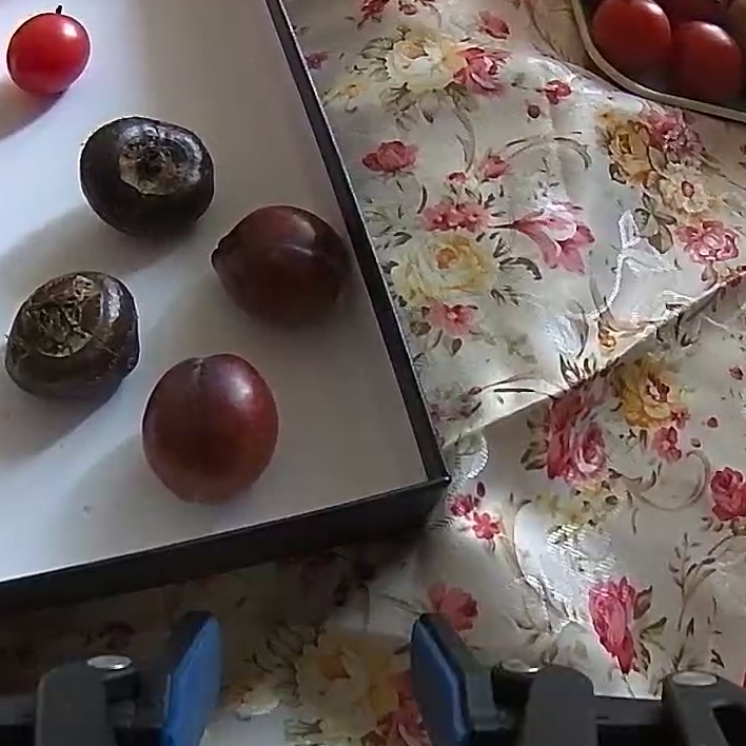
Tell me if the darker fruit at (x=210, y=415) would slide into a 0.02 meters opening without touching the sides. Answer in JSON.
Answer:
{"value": false}
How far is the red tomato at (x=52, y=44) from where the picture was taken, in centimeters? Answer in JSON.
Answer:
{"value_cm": 26.3}
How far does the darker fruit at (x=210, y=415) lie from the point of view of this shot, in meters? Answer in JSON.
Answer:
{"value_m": 0.202}
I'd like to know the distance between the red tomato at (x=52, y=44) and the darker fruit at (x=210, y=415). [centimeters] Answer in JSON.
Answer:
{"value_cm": 17.6}
